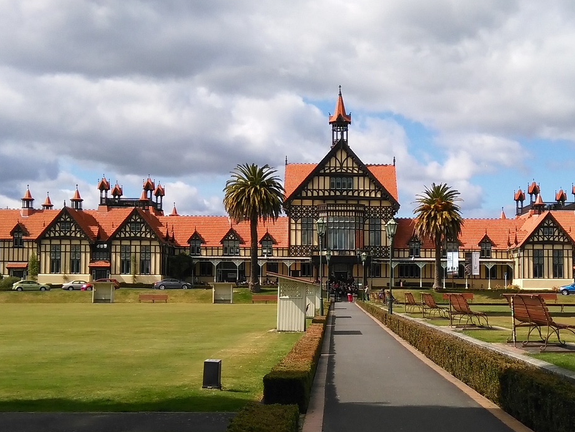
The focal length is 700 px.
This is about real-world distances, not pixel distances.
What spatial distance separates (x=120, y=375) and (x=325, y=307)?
2694 centimetres

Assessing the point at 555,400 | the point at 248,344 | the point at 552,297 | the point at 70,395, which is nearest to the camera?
the point at 555,400

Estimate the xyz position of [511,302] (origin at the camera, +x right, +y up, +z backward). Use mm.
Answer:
(5633, -2161, -17366)

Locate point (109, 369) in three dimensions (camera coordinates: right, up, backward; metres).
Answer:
(-3.82, -3.30, -15.31)

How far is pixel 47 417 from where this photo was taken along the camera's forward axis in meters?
10.2

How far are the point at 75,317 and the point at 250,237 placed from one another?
1553 inches

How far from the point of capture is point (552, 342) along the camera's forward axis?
58.2 feet

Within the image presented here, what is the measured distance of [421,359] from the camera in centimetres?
1734

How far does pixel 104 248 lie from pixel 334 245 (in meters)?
26.9

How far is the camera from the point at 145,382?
13452 millimetres

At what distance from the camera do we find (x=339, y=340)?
2289 cm

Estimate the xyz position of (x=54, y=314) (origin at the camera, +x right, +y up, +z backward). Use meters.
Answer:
(-12.65, -5.36, -39.04)

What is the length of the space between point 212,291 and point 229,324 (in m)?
32.3

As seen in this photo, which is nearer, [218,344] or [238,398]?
[238,398]

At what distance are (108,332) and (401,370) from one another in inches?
545

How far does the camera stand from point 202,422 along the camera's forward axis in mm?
9722

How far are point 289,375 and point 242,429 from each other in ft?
10.6

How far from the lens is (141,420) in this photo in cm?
994

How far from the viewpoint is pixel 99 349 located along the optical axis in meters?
19.7

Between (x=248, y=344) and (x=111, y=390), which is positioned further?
(x=248, y=344)

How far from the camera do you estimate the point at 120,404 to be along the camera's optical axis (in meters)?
11.2

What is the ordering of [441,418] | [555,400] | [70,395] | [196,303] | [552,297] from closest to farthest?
[555,400]
[441,418]
[70,395]
[552,297]
[196,303]
